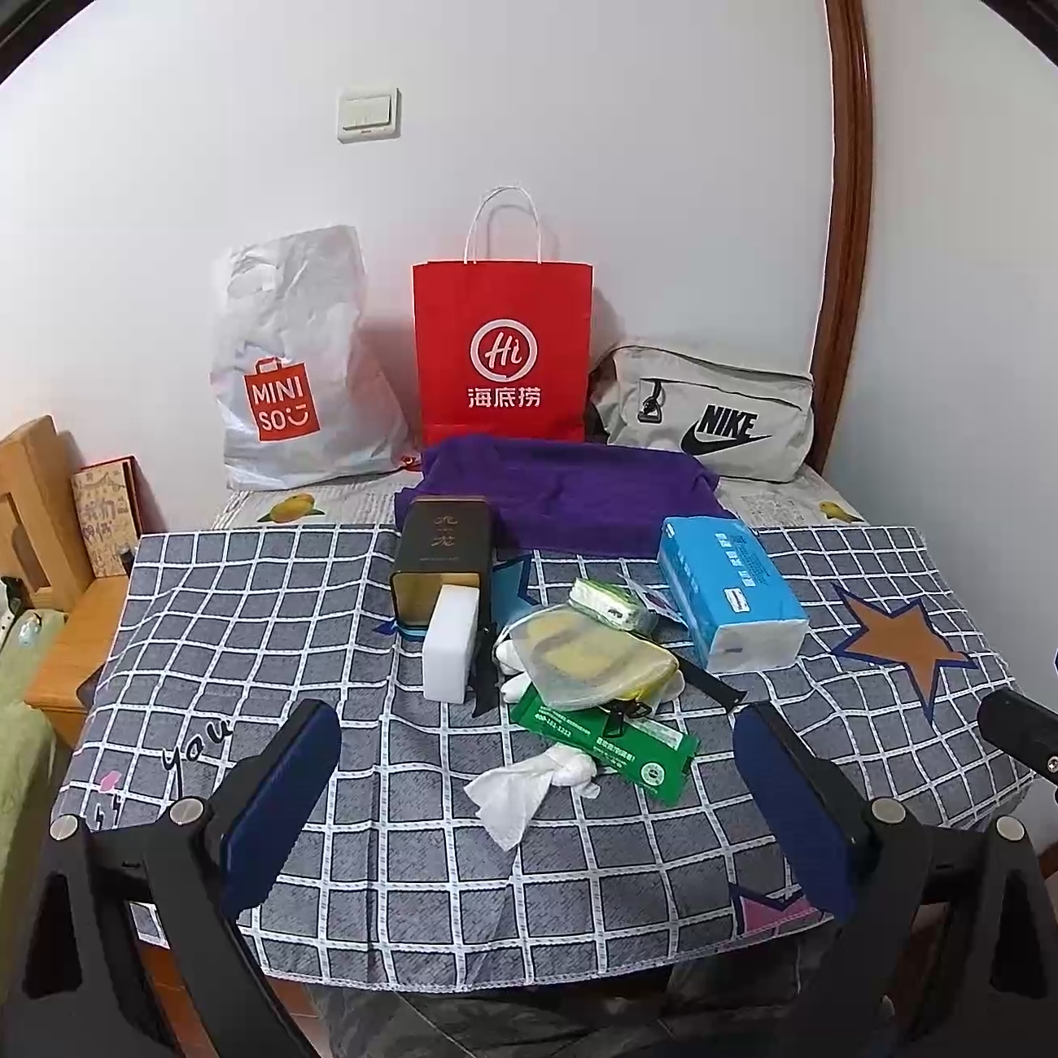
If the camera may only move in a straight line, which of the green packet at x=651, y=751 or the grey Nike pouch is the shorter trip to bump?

The green packet

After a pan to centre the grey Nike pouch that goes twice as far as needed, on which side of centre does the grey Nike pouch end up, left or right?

Left

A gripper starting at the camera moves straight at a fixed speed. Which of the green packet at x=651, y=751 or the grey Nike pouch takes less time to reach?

The green packet

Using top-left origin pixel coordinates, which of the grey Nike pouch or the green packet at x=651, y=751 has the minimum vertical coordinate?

The grey Nike pouch

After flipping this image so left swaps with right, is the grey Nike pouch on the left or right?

Left

